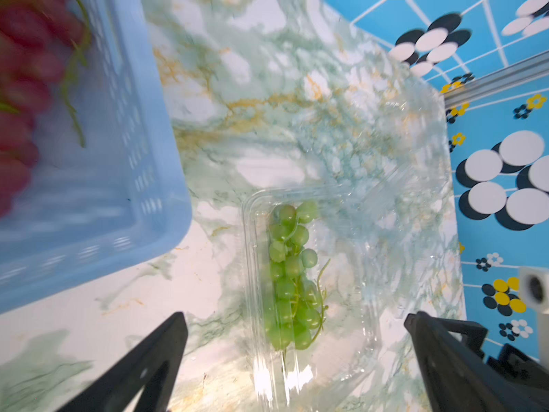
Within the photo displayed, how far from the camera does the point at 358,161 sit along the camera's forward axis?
343 millimetres

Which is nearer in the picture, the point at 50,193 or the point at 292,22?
the point at 50,193

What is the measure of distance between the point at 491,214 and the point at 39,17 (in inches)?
32.39

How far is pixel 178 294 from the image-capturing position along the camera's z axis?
0.197 meters

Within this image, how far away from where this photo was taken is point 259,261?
0.783 feet

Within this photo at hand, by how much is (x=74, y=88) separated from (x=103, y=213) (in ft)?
0.263

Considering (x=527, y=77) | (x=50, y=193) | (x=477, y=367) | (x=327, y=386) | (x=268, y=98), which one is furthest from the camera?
(x=527, y=77)

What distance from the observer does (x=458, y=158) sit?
61.5 cm

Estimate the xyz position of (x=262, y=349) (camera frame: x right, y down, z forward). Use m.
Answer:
(-0.010, 0.131, 0.235)

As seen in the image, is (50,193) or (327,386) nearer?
(50,193)

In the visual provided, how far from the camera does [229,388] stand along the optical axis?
215mm

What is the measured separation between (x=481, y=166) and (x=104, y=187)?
31.24 inches

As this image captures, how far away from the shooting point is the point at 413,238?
0.425 m

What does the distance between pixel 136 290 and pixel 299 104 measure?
0.243m

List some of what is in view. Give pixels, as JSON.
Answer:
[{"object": "shallow clear plastic clamshell container", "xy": [249, 249]}]

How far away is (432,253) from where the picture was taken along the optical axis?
46.7 centimetres

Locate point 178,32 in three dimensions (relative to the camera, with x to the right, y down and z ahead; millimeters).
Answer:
(-85, -146, 207)

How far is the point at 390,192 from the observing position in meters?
0.388
